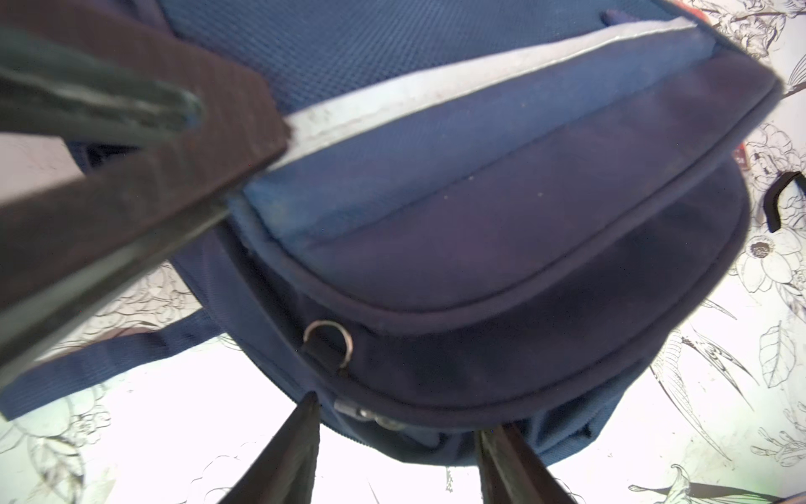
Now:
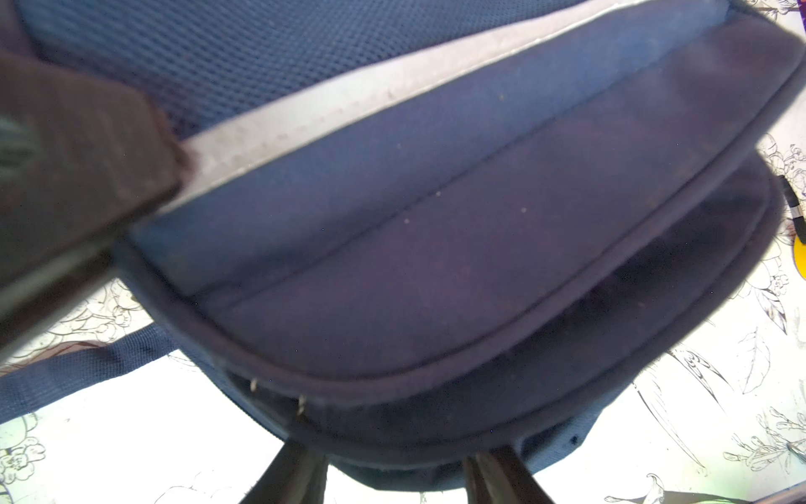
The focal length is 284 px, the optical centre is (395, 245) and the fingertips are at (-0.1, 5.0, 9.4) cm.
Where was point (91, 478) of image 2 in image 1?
[148, 445]
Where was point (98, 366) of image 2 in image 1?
[148, 348]
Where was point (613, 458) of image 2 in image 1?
[635, 448]
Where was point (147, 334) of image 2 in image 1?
[190, 323]
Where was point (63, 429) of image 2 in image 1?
[126, 399]
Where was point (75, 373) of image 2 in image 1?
[129, 353]
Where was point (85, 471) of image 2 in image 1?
[144, 438]
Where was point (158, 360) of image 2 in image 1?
[199, 346]
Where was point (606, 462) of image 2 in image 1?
[628, 451]
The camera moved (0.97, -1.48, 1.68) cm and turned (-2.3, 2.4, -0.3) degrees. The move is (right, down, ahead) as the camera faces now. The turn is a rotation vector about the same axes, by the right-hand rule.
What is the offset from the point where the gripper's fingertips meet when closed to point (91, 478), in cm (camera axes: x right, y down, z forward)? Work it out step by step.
Match in image 1: (148, 445)
Lens distortion: small
With the camera's turn undone = (148, 445) rotated by (2.3, -2.4, 0.3) degrees = (133, 434)
Disparity in y = 434 - 478 = -44 px
Pixels from centre = 434 - 245 = 189 px
Depth = (focal length * move down - pixels from centre * move ahead) / disparity = (284 * (-1.48) - 189 * 1.68) / (-44) = (-420.32 - 317.52) / (-44) = -737.84 / (-44) = 16.8 cm
Right of the camera ≈ -18.0 cm
Down from the camera ≈ 12.9 cm
From the fingertips = (right, down, depth) - fingertips = (-18.0, 12.9, 16.8) - (-0.1, 5.0, 9.4) = (-17.9, 7.9, 7.4) cm
Between the fingers? no
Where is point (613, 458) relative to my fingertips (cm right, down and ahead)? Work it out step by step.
Match in image 1: (635, 448)
Lens distortion: small
With the camera's turn undone = (635, 448) rotated by (2.3, -2.4, 0.3) degrees = (608, 426)
Disparity in y = 426 - 458 = -32 px
Pixels from centre = 426 - 245 = 181 px
Depth = (focal length * move down - pixels from centre * move ahead) / disparity = (284 * (-1.48) - 181 * 1.68) / (-32) = (-420.32 - 304.08) / (-32) = -724.4 / (-32) = 22.6 cm
Right of the camera ≈ 17.4 cm
Down from the camera ≈ 15.9 cm
From the fingertips = (right, down, depth) - fingertips = (17.4, 15.9, 22.6) - (-0.1, 5.0, 9.4) = (17.5, 10.9, 13.2) cm
Between the fingers? no
